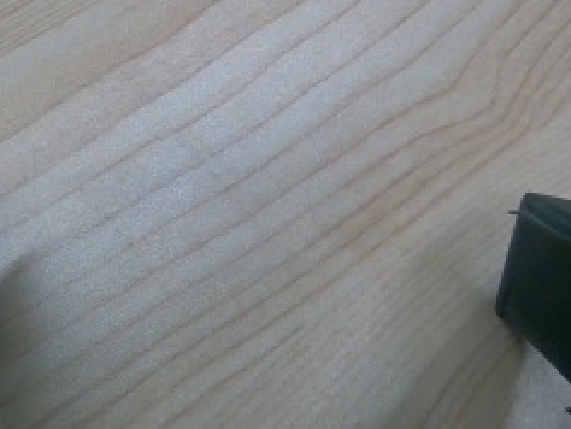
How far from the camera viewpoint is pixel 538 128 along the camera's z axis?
0.403 ft

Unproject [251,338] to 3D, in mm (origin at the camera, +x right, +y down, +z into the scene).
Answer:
(-7, 23, 97)

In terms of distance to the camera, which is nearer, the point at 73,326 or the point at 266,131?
the point at 73,326

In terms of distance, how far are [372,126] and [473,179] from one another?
0.023 meters

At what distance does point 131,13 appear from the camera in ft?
0.391

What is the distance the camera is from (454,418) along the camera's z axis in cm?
9.8

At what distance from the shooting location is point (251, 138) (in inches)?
4.39

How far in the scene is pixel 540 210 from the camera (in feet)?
0.279

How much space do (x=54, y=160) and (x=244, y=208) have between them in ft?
0.134

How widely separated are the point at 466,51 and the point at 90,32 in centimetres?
8.7

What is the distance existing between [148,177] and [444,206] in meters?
0.061

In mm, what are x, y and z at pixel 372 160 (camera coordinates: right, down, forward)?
(18, -11, 114)

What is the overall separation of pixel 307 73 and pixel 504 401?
0.250 feet

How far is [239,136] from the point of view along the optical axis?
111mm

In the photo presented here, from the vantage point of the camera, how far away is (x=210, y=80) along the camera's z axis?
115 millimetres

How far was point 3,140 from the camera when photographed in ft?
0.337

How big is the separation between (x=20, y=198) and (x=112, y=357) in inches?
1.47

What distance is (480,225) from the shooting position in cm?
11.2

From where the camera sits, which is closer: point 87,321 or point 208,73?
point 87,321

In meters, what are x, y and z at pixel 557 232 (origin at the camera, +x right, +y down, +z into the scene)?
(0.038, 0.003, 0.081)
